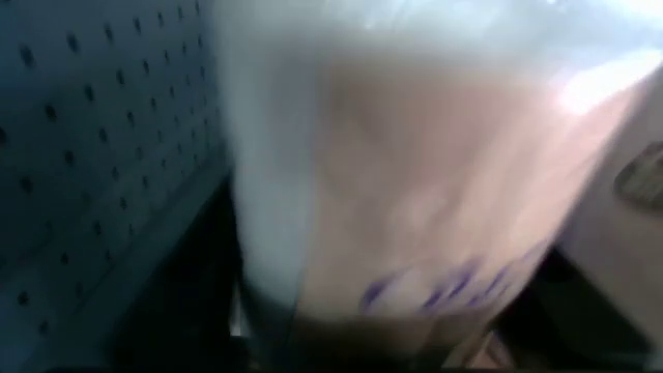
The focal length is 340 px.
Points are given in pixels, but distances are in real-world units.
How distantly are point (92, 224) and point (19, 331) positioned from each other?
0.058m

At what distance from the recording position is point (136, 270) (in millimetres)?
216

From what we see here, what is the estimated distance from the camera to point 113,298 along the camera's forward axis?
0.651 feet

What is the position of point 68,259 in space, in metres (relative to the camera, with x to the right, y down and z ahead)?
(-0.139, 0.036, 0.178)

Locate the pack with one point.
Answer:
[415, 187]

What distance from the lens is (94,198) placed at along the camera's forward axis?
0.621 feet

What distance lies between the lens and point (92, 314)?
0.619 feet

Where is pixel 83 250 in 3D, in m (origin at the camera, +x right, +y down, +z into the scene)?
(-0.138, 0.032, 0.186)

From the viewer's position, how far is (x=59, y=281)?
0.569 ft

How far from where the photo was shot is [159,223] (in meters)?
0.245

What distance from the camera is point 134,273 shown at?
8.43 inches

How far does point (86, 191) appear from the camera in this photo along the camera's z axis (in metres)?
0.183
